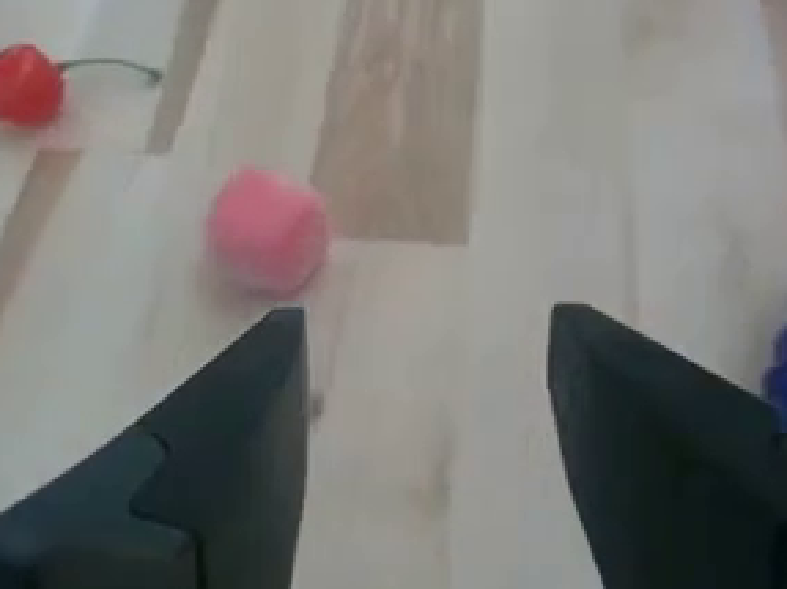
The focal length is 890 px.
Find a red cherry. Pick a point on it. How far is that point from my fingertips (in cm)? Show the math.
Where the fingertips would meet: at (431, 337), depth ≈ 10.9 cm
Red cherry: at (23, 75), depth ≈ 27.0 cm
Forward = object depth - fingertip depth = 27.0 - 10.9 = 16.1 cm
Right of the fingertips ≈ -10.8 cm
Down from the fingertips ≈ -5.2 cm
Total distance = √(forward² + right² + down²) = √(16.1² + (-10.8)² + (-5.2)²) = 20.1 cm
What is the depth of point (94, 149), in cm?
27.5
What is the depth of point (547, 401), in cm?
21.2
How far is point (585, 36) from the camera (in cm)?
28.3
